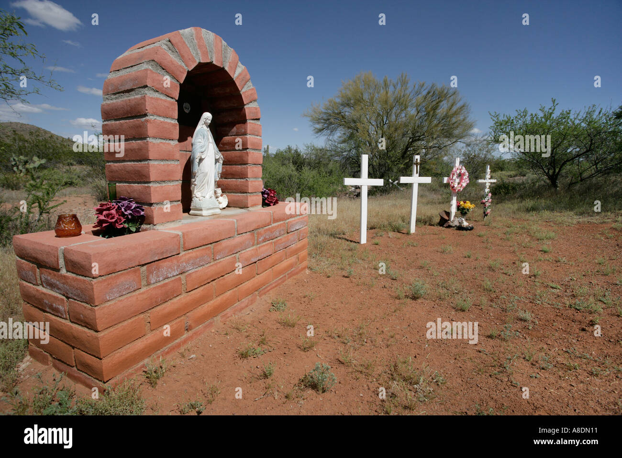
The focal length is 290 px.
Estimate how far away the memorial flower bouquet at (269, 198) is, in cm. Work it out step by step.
Opposite edges: (269, 188), (269, 206)
Actual span ≈ 26.5 cm
Apparent span = 206 - 188 = 18 px
Depth = focal length × actual span / apparent span = 290 × 26.5 / 18 = 426.9 cm
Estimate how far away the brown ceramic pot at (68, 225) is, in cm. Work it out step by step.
Opposite edges: (54, 227), (82, 227)
Actual span ≈ 21.3 cm
Apparent span = 82 - 54 = 28 px
Depth = focal length × actual span / apparent span = 290 × 21.3 / 28 = 220.6 cm
